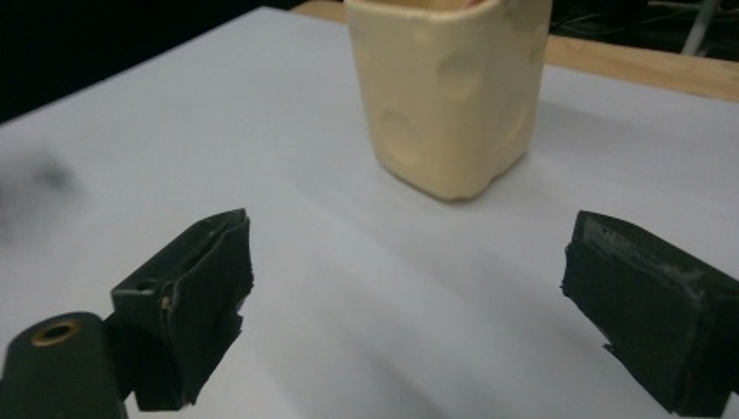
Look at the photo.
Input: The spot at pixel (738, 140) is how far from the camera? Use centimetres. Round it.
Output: approximately 22 centimetres
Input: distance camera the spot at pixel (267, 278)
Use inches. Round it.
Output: approximately 8 inches
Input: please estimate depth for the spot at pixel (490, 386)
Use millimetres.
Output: approximately 155 millimetres
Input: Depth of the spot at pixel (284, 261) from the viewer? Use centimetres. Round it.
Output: approximately 22 centimetres
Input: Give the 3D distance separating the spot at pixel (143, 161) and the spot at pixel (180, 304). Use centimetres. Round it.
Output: approximately 31 centimetres
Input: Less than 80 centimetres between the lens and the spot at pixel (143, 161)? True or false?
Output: true
